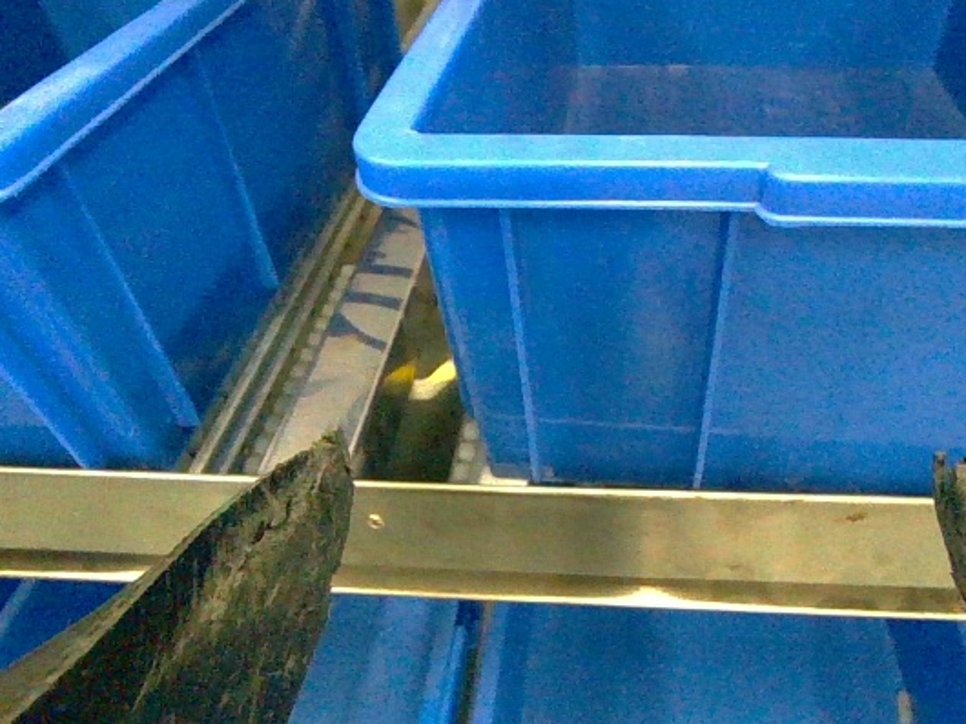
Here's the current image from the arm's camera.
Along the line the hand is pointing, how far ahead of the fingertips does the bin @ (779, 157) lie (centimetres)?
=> Looks like 10.5 cm.
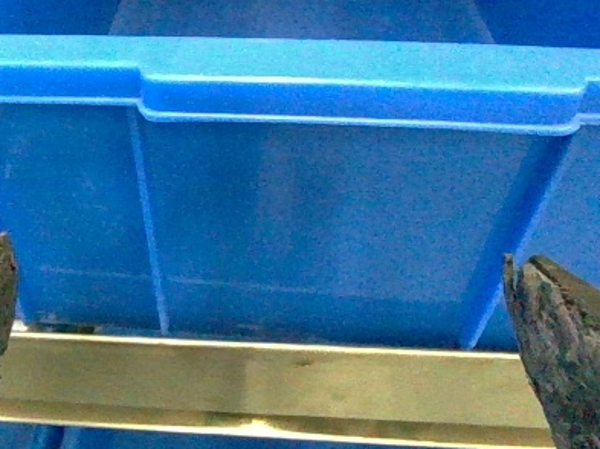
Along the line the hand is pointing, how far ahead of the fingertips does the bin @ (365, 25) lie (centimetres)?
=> Looks like 40.9 cm.
